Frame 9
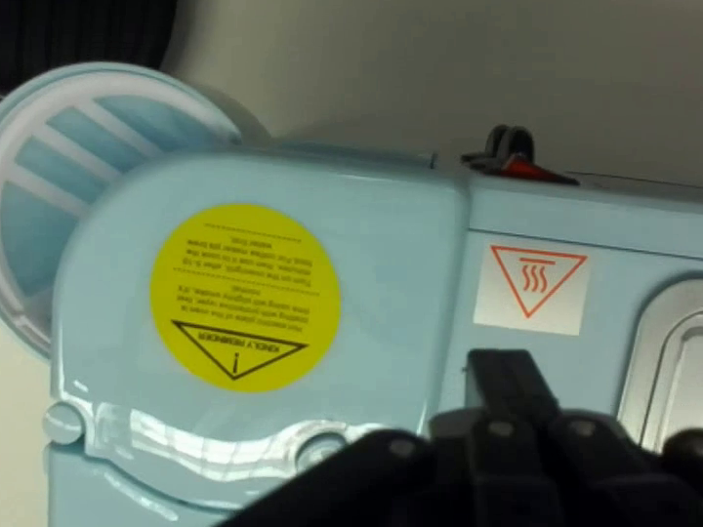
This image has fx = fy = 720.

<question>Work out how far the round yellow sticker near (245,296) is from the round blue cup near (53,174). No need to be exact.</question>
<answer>96 millimetres</answer>
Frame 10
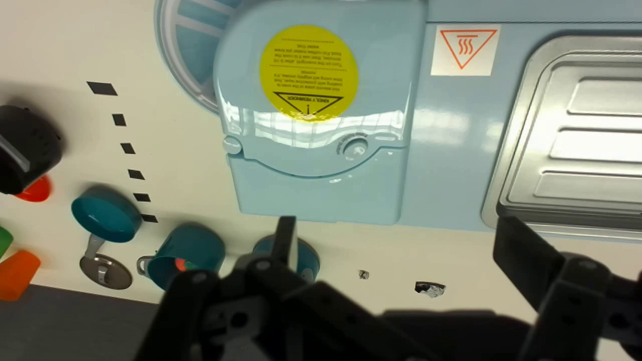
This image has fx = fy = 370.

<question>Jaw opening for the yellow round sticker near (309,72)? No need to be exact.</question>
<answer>65 millimetres</answer>
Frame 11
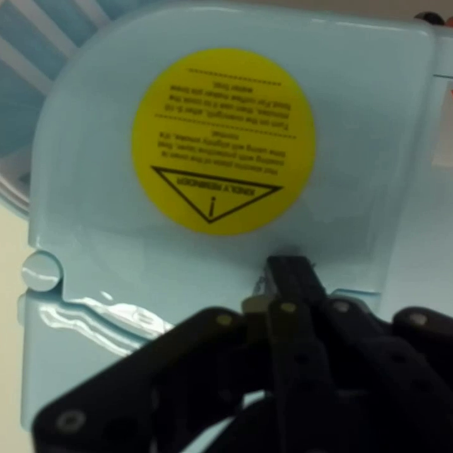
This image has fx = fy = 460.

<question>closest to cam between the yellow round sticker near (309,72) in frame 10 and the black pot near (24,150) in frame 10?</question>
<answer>the yellow round sticker</answer>
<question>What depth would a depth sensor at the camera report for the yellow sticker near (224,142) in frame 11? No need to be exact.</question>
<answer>162 millimetres</answer>
